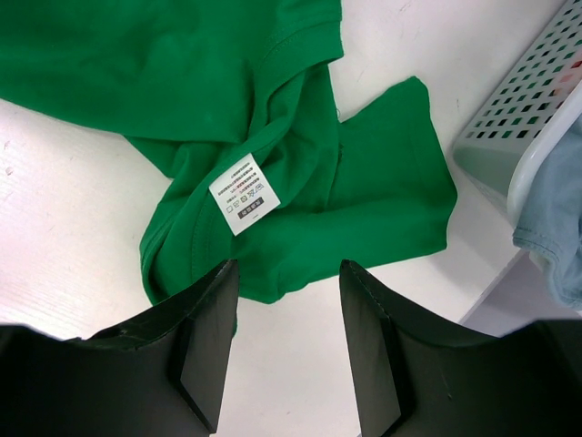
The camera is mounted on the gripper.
Input: Tell me the distance between point x=460, y=248 and the lattice basket at x=527, y=100. In cm, please. Just the number.
Output: 15.1
Input: Tell me the distance between point x=549, y=22 and point x=126, y=265. In cm, please. Just the number.
Output: 37.1
Input: Tell me the distance between point x=268, y=281 and point x=231, y=48. In cm, please. Just the number.
Output: 16.5
Input: Tell me the distance between point x=367, y=390 and point x=108, y=229. In cm, please. Just the number.
Output: 20.6
